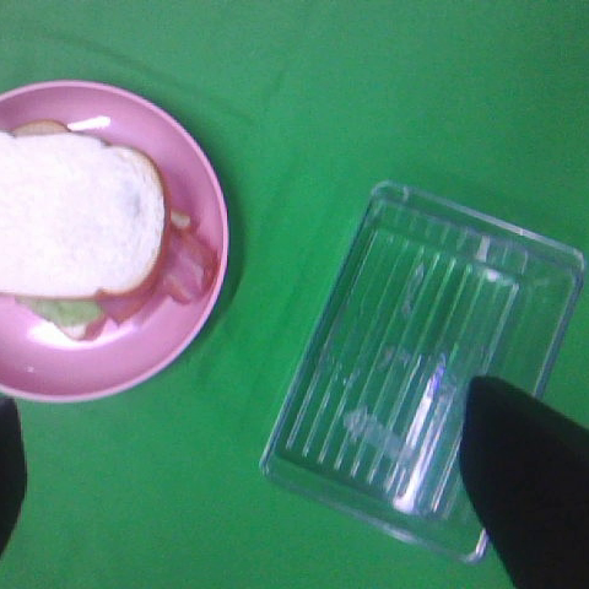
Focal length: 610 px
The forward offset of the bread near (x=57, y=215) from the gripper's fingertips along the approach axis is 9.6 in.
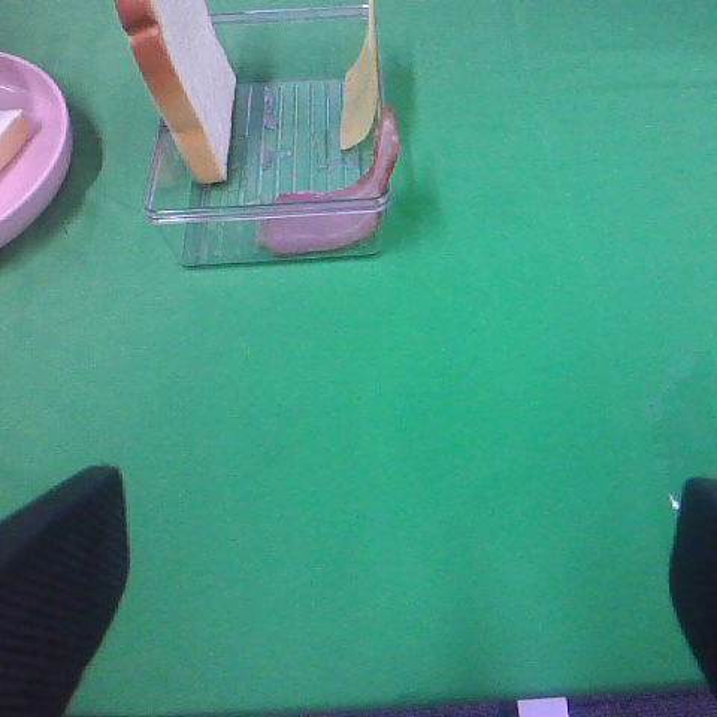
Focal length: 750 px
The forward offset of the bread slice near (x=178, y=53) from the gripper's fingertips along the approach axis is 13.5 in.
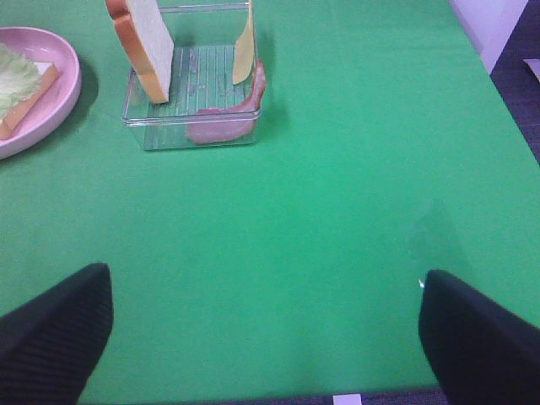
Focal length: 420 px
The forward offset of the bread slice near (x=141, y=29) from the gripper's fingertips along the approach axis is 13.5 in.
